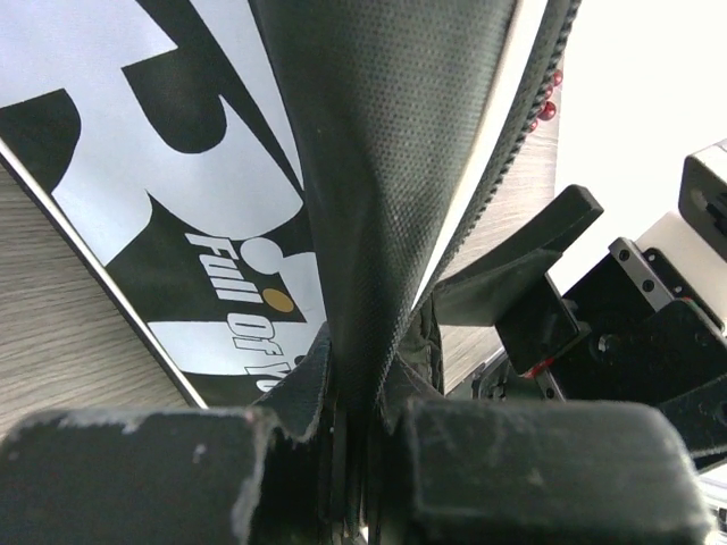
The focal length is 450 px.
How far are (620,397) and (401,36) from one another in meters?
0.211

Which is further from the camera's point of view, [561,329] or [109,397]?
[561,329]

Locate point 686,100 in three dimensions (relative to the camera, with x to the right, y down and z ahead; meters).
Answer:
(0.507, -0.275, 0.694)

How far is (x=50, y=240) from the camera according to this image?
16.4 centimetres

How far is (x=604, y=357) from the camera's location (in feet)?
0.731

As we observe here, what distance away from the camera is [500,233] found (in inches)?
22.74

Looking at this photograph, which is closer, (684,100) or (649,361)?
(649,361)

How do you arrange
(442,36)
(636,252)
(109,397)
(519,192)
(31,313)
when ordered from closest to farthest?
(442,36), (31,313), (109,397), (636,252), (519,192)

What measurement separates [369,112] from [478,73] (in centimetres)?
1.8

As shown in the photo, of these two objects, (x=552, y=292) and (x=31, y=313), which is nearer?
(x=31, y=313)

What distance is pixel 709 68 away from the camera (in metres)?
0.674

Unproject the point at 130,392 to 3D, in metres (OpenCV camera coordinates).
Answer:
(-0.104, 0.052, 0.195)

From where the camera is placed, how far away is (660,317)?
19.9cm

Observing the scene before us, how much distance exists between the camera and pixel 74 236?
16.6 cm

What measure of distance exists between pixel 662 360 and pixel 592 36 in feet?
2.453

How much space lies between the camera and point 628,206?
2.501 feet

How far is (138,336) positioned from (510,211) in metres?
0.516

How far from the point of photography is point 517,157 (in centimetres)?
59.8

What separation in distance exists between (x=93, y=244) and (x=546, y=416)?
179 millimetres

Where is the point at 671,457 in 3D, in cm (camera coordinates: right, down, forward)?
(2.3, 1.4, 3.4)

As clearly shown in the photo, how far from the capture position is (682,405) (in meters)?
0.171

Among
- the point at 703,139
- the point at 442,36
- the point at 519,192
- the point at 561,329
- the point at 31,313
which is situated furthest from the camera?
the point at 703,139

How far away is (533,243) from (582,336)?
0.188 feet
